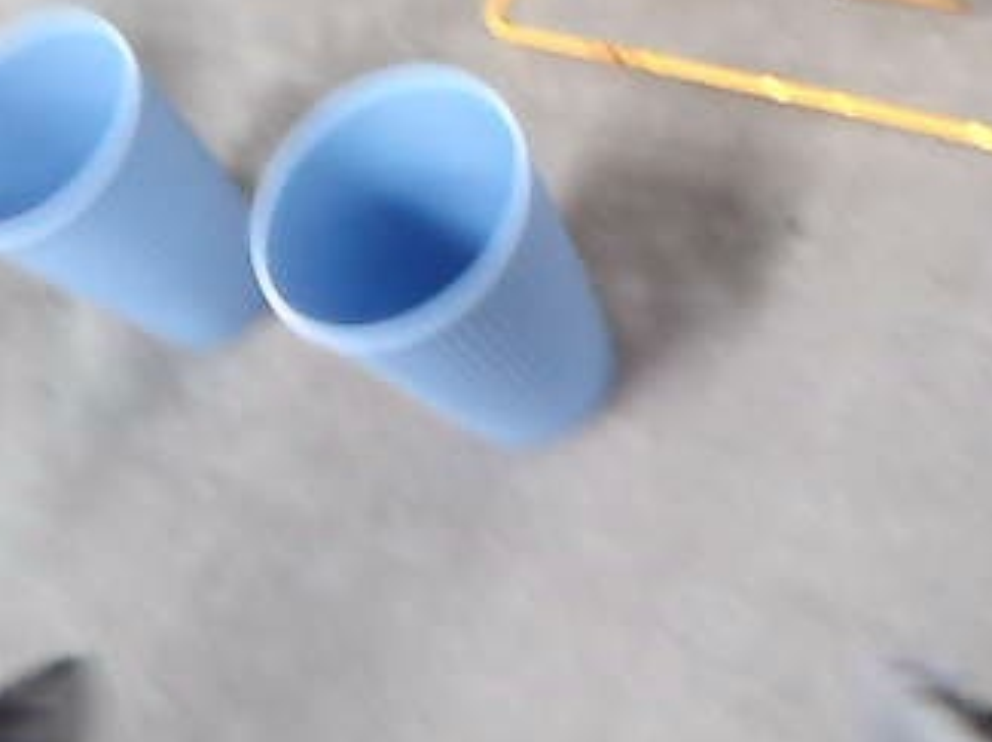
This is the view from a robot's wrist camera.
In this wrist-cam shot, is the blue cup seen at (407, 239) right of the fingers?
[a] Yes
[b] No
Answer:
b
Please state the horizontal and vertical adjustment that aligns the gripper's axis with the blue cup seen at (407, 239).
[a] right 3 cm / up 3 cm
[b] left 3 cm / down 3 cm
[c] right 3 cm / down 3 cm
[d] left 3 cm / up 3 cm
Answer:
b
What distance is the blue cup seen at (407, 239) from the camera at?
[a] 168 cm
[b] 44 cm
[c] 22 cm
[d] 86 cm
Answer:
b
